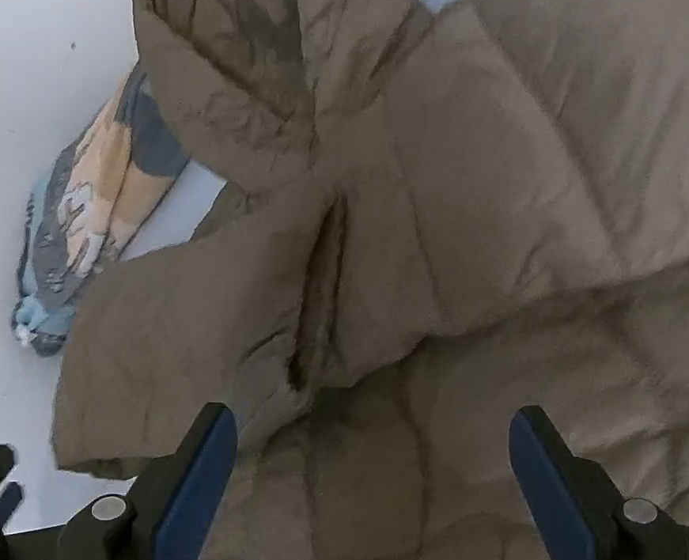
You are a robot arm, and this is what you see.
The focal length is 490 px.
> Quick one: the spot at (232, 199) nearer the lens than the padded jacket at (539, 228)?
no
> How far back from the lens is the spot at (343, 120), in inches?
13.0in
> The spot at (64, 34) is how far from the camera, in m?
0.880m
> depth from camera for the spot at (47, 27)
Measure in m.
0.856m
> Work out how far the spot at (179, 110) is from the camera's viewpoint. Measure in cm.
39.6cm
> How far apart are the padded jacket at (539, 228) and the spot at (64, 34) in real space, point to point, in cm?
115.7cm
